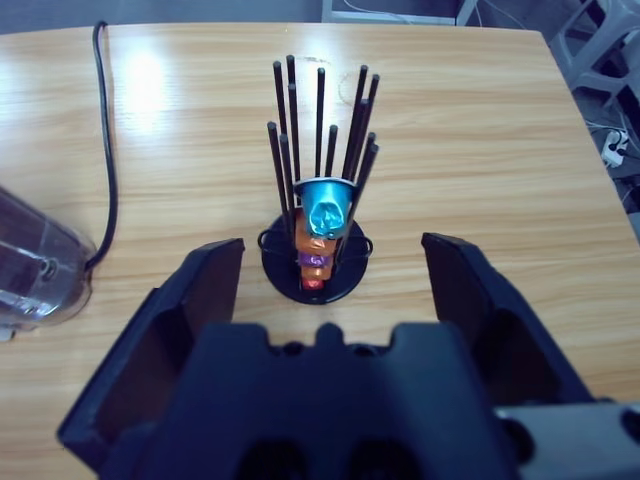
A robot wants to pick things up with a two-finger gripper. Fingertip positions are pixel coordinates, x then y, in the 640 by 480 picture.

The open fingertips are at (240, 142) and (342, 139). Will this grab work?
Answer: No

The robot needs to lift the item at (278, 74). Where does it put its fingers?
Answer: [[258, 108], [314, 104]]

